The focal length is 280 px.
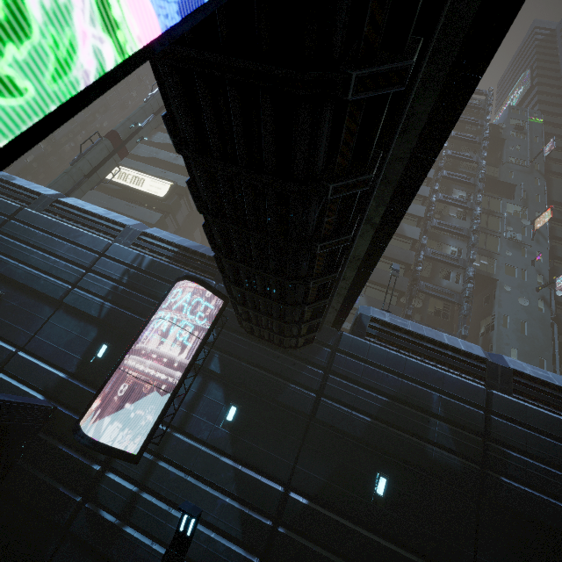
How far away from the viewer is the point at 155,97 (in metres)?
25.5

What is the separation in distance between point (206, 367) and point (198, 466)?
3.32 metres

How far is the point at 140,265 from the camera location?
1352 centimetres

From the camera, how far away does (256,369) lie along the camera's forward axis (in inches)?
442

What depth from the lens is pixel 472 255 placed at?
26469 mm

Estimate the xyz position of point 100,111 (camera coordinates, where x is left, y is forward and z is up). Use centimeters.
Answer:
(3097, 4822, 2901)

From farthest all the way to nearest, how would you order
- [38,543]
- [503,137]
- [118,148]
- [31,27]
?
[503,137] → [118,148] → [38,543] → [31,27]

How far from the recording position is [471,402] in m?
10.6

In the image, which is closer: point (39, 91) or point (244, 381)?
point (39, 91)

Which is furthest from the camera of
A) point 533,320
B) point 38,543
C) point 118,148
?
point 533,320

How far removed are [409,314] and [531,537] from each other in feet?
51.9

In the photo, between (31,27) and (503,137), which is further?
(503,137)

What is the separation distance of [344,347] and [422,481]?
16.7ft

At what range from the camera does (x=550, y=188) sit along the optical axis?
36.0m

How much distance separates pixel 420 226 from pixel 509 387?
75.9 feet

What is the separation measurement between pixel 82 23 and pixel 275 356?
1145 centimetres

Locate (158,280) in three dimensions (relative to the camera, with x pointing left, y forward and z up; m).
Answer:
(5.74, 13.17, 0.02)

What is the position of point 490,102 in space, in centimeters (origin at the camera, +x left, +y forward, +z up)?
(-2895, 3884, 2470)

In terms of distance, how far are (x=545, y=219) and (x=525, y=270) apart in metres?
8.24

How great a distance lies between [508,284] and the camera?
2750 centimetres

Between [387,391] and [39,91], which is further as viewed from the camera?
[387,391]

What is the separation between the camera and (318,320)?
8.55 m

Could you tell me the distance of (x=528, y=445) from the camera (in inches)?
392
